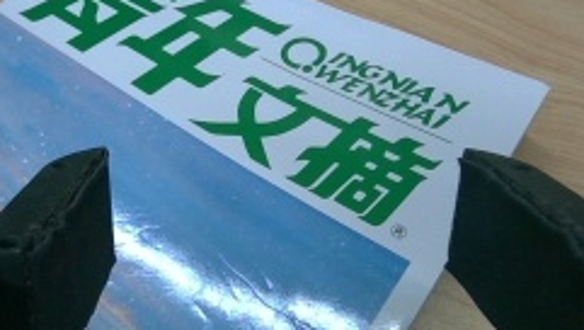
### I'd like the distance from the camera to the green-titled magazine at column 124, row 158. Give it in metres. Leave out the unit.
0.154

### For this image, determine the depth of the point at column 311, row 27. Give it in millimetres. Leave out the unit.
185

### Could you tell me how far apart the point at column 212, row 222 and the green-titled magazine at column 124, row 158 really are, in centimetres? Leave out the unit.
3.5

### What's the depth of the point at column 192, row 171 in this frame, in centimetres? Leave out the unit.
15.2

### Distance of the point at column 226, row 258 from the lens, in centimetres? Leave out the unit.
13.7

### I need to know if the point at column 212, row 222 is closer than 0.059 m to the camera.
No

